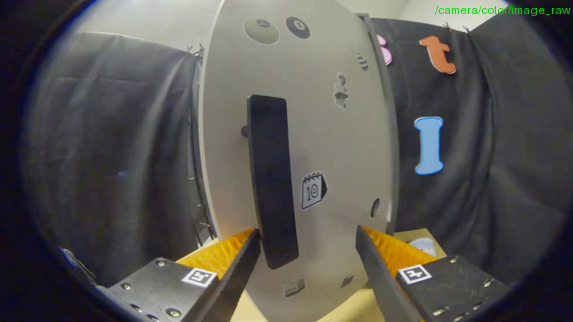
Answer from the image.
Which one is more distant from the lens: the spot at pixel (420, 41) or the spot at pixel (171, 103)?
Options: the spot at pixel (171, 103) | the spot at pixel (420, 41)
the spot at pixel (171, 103)
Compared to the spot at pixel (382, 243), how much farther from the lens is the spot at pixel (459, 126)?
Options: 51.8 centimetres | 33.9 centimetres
51.8 centimetres
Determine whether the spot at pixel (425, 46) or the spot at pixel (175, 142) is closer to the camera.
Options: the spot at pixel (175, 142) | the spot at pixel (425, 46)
the spot at pixel (425, 46)
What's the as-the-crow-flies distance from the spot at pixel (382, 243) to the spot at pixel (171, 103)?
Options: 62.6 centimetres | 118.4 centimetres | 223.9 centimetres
118.4 centimetres
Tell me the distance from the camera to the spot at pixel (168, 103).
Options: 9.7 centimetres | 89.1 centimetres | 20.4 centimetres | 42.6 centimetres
89.1 centimetres
